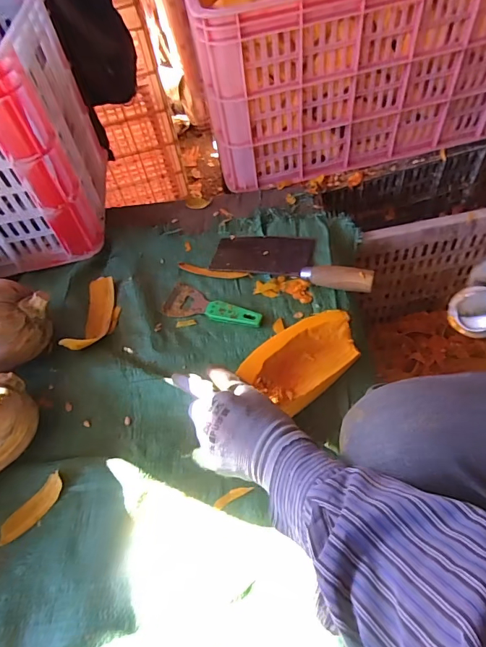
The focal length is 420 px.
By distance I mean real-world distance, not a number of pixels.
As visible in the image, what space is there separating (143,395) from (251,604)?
0.256m

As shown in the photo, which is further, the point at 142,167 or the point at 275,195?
the point at 142,167

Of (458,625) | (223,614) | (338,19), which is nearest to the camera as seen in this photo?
(458,625)

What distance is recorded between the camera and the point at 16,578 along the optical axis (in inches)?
17.06

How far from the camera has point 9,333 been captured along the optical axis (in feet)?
1.647

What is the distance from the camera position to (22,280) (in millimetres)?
656

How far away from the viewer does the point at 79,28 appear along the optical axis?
26.78 inches

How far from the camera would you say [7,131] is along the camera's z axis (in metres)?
0.505

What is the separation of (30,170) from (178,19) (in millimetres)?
498

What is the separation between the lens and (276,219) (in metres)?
0.677

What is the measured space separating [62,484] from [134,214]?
0.465 meters

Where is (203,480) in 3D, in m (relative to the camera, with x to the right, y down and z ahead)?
(-0.044, 0.175, 0.465)

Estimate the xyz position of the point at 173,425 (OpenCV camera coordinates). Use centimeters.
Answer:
(-8.4, 12.4, 50.4)

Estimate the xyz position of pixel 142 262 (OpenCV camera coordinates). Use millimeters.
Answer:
(-159, -96, 656)

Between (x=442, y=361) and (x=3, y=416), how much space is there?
712 millimetres

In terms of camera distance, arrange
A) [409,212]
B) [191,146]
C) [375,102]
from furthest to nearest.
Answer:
[191,146]
[409,212]
[375,102]

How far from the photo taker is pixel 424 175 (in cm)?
79.2

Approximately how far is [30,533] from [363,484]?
0.379 m

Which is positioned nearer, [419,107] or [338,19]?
[338,19]

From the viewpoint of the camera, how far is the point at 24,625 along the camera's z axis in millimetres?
408

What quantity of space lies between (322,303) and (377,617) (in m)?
0.400

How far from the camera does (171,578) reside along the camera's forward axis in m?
0.412

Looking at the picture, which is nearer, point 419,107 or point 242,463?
point 242,463
